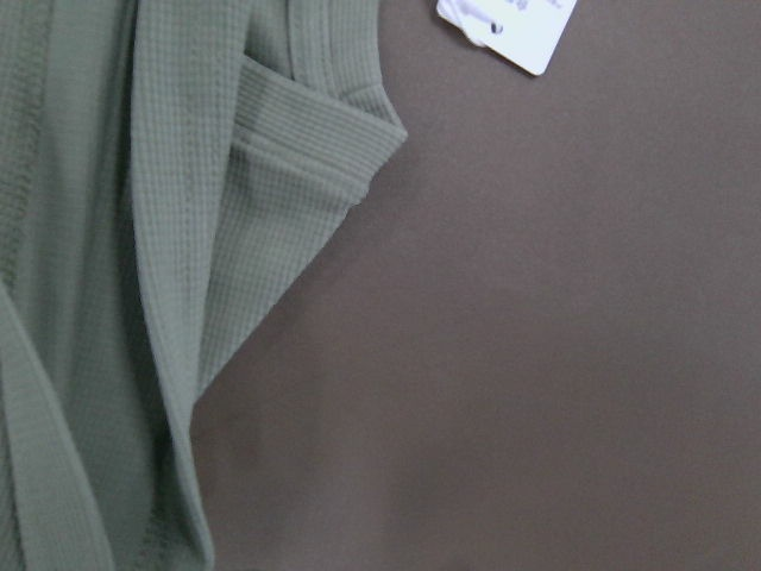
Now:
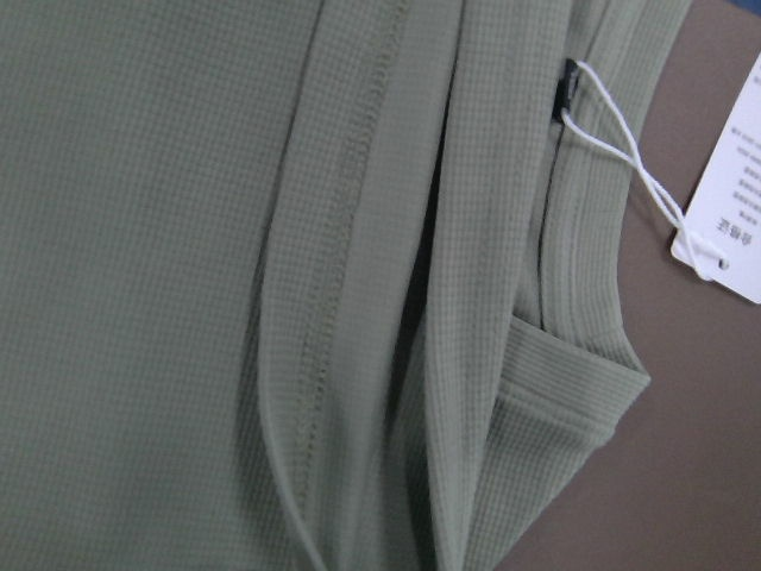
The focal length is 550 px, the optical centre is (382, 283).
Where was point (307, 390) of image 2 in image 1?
[18, 127]
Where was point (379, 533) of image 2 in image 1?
[112, 293]
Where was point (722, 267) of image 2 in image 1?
[495, 31]
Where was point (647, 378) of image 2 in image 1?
[403, 133]
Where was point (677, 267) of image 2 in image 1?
[446, 29]
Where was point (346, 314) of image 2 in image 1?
[57, 41]
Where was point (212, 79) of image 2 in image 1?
out of view
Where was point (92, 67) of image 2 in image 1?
out of view
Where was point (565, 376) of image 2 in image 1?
[313, 126]
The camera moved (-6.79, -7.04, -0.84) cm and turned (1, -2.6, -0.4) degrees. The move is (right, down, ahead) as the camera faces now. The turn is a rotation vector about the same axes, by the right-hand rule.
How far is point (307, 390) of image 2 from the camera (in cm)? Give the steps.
Same point in image 1: (18, 127)
Lens distortion: small
Corrected for the turn = (18, 127) rotated by (-1, 2.6, 0.4) degrees = (55, 139)
Disparity in x = 55 - 307 = -252 px
Pixels from centre = 55 - 382 = -327 px
Depth = (focal length · move right - pixels from centre · move ahead) / disparity = (550 · (-6.79) - (-327) · (-0.84)) / (-252) = (-3734.5 - 274.68) / (-252) = -4009.18 / (-252) = 15.9 cm
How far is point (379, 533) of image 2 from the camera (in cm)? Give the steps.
Same point in image 1: (112, 293)
Lens distortion: small
Corrected for the turn = (112, 293) rotated by (-1, 2.6, 0.4) degrees = (142, 301)
Disparity in x = 142 - 379 = -237 px
Pixels from centre = 142 - 382 = -240 px
Depth = (focal length · move right - pixels from centre · move ahead) / disparity = (550 · (-6.79) - (-240) · (-0.84)) / (-237) = (-3734.5 - 201.6) / (-237) = -3936.1 / (-237) = 16.6 cm
